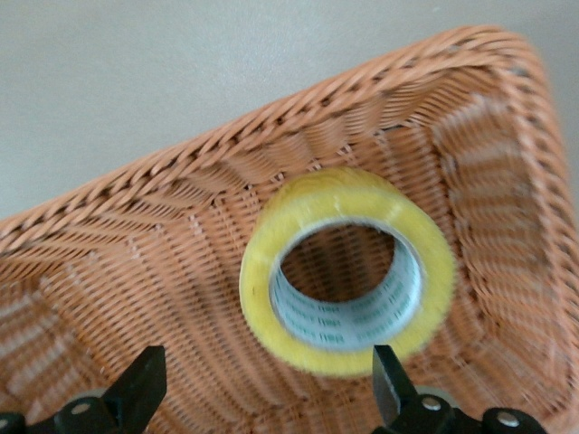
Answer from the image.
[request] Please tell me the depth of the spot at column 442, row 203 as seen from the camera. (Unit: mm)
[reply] 219 millimeters
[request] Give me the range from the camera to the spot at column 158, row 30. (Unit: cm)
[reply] 19.6 centimeters
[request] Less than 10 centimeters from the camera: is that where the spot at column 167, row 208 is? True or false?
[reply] False
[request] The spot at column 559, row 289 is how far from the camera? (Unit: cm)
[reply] 18.0 centimeters
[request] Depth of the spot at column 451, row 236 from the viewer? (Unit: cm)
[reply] 22.6 centimeters
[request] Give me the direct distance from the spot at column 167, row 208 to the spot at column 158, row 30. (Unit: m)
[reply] 0.100 meters
